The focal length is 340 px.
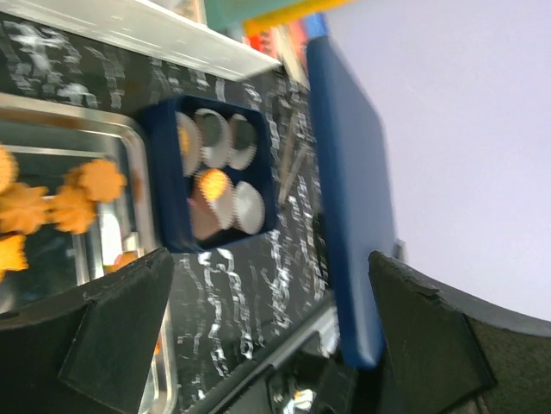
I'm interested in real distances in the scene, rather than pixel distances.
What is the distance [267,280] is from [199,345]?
6.91 inches

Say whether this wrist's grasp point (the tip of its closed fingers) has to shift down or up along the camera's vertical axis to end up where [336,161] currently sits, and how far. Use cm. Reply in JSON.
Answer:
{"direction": "up", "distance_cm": 4.4}

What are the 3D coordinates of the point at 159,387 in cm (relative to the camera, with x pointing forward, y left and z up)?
(38.4, 13.5, -20.5)

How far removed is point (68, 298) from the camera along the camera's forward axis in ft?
0.28

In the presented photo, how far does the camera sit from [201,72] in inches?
19.17

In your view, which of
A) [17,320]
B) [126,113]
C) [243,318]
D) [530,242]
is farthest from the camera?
[530,242]

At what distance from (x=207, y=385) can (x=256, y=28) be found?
46.5 centimetres

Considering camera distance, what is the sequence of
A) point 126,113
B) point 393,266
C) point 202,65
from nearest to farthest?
1. point 393,266
2. point 126,113
3. point 202,65

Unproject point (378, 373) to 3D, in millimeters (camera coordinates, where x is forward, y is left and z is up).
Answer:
(194, -59, -95)

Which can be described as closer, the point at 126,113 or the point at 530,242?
the point at 126,113

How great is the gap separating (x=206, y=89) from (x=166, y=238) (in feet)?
0.77

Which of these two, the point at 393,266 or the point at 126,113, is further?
the point at 126,113

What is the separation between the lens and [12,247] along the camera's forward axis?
0.878 feet

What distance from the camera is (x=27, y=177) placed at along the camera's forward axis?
0.29 m

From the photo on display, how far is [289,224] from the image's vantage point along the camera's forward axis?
66.2cm

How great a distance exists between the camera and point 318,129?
0.18m

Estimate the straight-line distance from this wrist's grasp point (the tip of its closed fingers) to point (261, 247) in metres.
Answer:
0.43

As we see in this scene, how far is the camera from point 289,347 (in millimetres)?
623

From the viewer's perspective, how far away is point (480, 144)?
685 millimetres

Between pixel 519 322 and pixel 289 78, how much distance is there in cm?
70.7

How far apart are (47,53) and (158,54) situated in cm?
12.9

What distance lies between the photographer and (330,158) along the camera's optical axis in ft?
0.57

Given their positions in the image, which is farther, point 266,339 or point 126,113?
point 266,339

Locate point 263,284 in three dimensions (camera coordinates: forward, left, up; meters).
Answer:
(0.575, 0.024, -0.126)

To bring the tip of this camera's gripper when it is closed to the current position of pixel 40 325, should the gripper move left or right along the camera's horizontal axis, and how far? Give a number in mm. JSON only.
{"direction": "left", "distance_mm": 43}

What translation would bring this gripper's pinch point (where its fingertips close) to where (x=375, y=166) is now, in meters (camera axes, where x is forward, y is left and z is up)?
(0.113, -0.079, 0.054)

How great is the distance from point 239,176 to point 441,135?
0.47 meters
